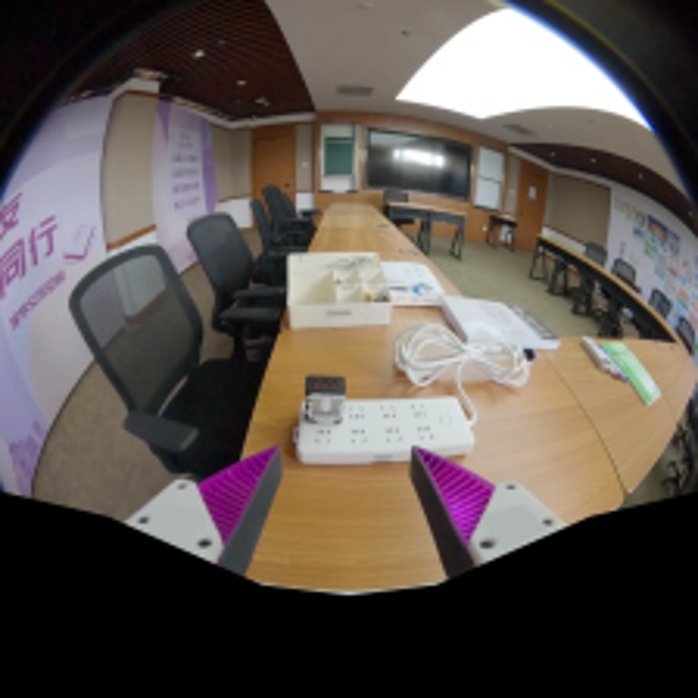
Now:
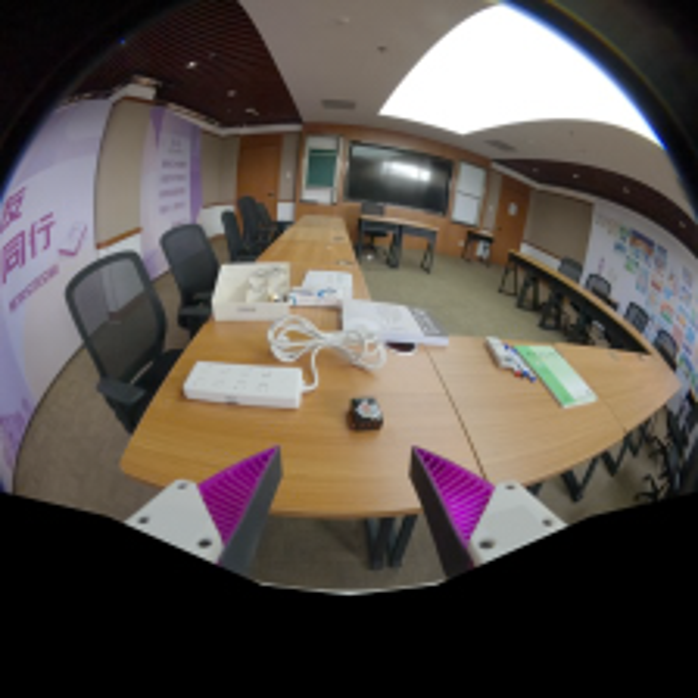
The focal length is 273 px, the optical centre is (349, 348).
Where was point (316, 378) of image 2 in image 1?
[471, 407]
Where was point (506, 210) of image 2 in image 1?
[526, 194]
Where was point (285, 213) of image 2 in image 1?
[304, 203]
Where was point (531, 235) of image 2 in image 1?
[552, 219]
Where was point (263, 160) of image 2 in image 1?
[277, 151]
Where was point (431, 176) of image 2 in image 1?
[451, 161]
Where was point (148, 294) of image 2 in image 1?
[175, 292]
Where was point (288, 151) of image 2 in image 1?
[303, 140]
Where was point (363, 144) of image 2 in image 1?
[379, 131]
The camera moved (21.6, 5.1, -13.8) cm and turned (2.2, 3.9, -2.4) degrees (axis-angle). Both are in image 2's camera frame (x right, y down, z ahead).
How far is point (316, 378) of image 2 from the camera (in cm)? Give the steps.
In image 1: (471, 407)
Lens distortion: too large to triangulate
Estimated depth ≈ 52.1 cm
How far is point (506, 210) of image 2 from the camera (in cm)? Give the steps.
In image 1: (526, 194)
Lens distortion: too large to triangulate
Estimated depth ≈ 529.9 cm
